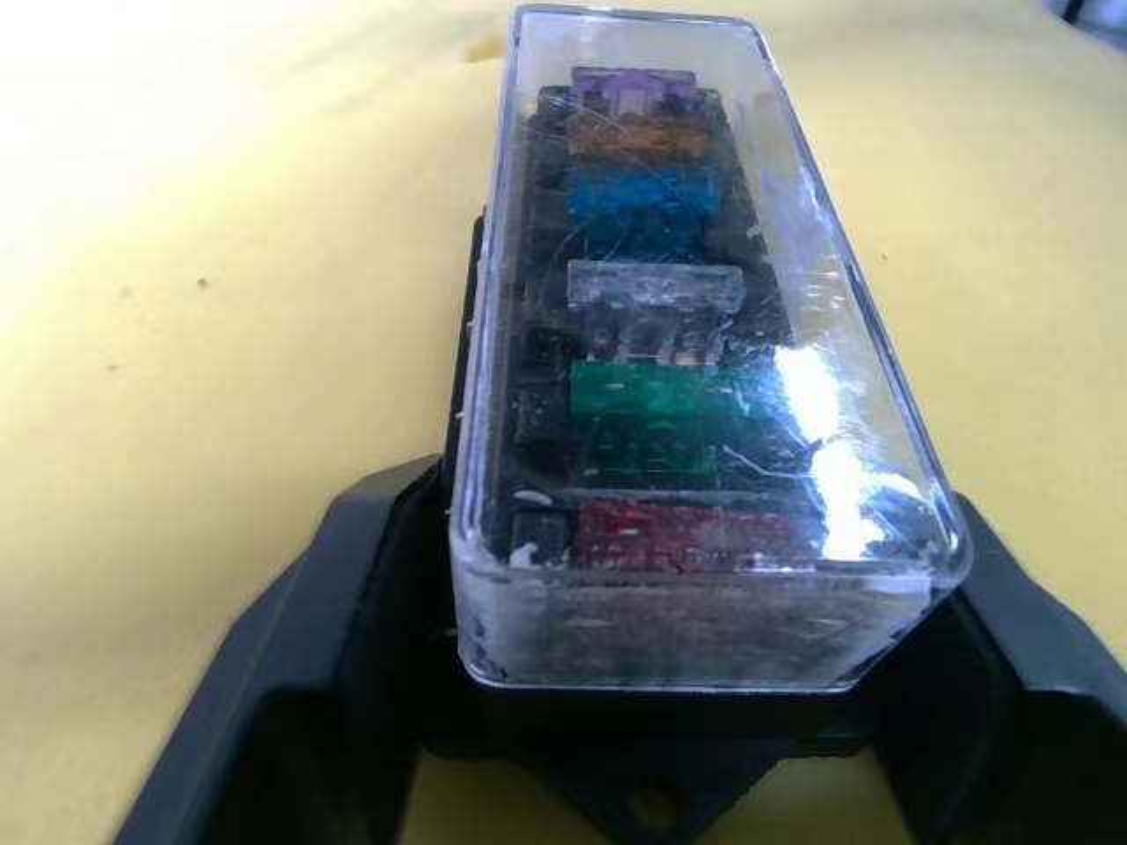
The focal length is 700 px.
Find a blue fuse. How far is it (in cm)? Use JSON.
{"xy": [647, 215], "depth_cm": 9.4}
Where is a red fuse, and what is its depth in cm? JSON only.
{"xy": [624, 536], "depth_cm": 6.2}
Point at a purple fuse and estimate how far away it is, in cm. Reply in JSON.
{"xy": [631, 92], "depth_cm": 11.1}
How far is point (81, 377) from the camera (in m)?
0.120
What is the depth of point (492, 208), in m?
0.093
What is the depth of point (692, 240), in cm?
9.1
